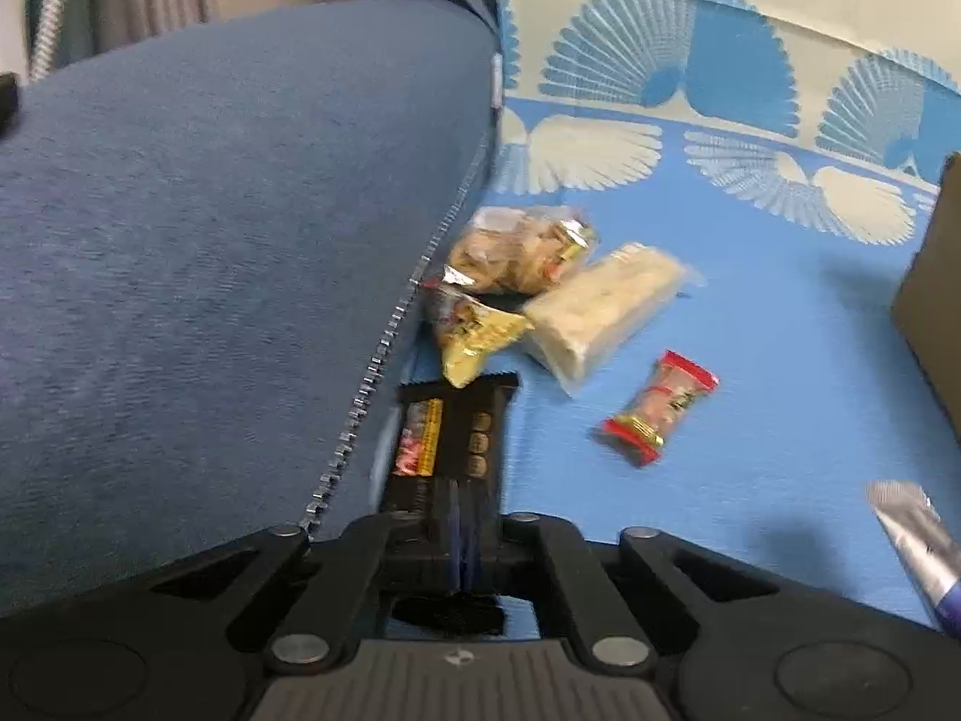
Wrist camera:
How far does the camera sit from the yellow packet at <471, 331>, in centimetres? About 23.1 centimetres.
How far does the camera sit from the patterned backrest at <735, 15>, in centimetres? About 42.2 centimetres.
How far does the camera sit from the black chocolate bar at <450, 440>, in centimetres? About 21.3 centimetres.
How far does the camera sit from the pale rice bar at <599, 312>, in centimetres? About 25.8 centimetres.
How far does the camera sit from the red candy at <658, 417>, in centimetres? About 22.1 centimetres.
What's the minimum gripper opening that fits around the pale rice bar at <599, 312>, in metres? The pale rice bar at <599, 312>: about 0.046 metres.
